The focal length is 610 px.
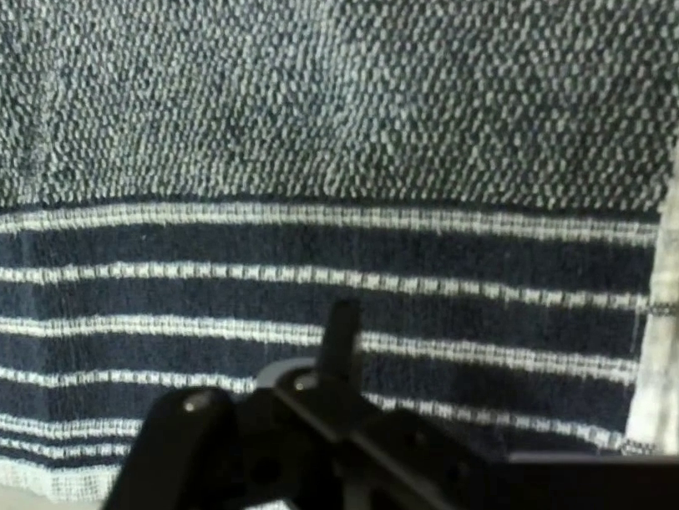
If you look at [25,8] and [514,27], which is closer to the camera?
[514,27]

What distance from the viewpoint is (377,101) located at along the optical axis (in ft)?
0.554

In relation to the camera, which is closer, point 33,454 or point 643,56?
point 643,56

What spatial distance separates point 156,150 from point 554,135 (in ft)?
0.409

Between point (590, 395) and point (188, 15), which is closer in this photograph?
point (590, 395)

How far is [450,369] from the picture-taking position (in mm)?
183

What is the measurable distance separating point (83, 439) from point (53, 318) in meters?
0.047

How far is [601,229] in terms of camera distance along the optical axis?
157 mm

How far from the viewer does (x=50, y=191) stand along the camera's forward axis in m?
0.222

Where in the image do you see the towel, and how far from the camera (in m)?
[351, 91], 0.174 m

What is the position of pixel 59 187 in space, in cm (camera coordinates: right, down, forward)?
(-9.3, -2.3, 22.1)

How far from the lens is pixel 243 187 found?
0.195 metres

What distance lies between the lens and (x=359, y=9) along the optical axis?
0.547 feet

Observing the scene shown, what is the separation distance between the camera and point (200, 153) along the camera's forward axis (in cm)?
19.8

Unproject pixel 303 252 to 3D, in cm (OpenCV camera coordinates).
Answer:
(-1.1, -0.1, 19.3)

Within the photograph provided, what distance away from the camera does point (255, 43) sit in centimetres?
18.4

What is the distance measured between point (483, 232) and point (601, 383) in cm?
5.5

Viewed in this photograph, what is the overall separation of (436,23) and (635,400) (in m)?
0.118
